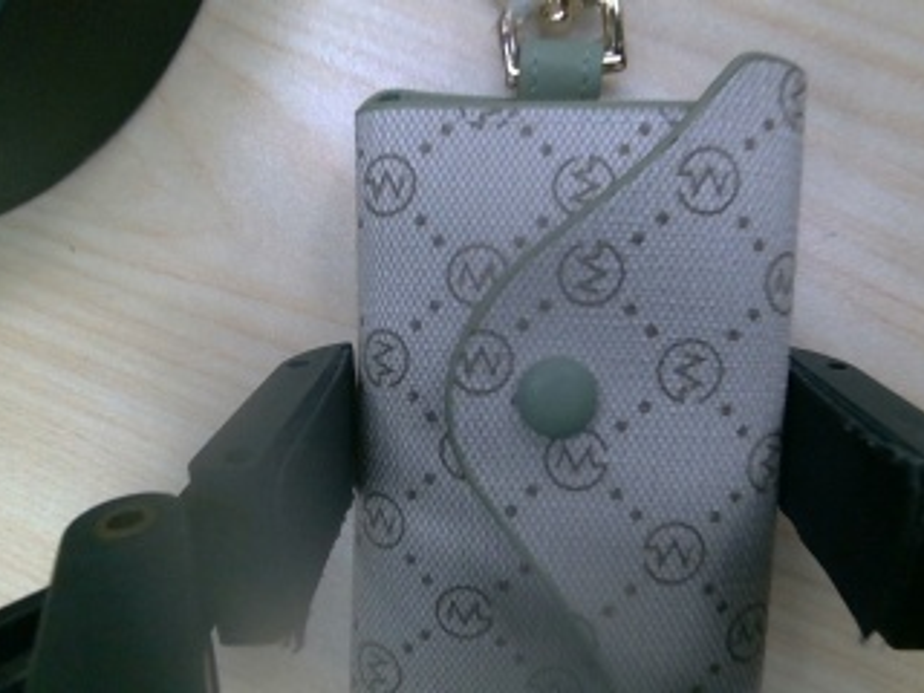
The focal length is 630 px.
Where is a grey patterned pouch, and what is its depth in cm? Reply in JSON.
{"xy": [578, 391], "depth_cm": 7.9}
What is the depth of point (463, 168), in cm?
8.5
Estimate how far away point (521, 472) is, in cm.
8.1
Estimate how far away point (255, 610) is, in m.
0.067
